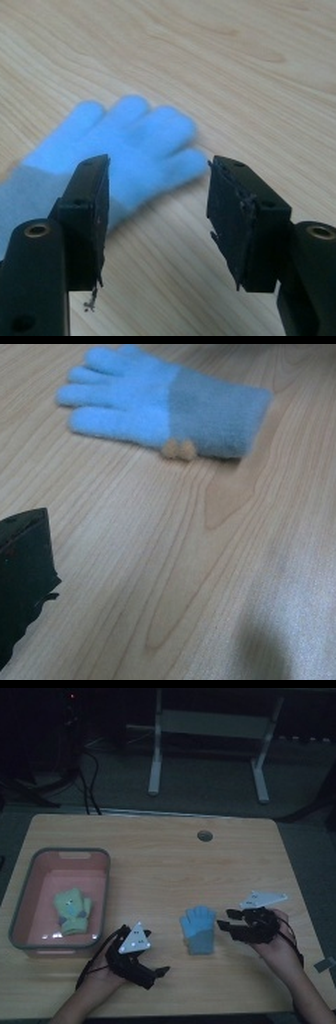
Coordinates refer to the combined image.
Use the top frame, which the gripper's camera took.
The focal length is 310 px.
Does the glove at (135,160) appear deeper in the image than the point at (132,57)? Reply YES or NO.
NO
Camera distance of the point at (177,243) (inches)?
6.2 inches
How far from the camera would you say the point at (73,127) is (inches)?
7.0 inches
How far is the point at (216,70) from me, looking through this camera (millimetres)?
220 millimetres
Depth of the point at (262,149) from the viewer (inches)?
7.5 inches
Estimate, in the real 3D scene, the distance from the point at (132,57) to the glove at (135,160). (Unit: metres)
0.094 metres
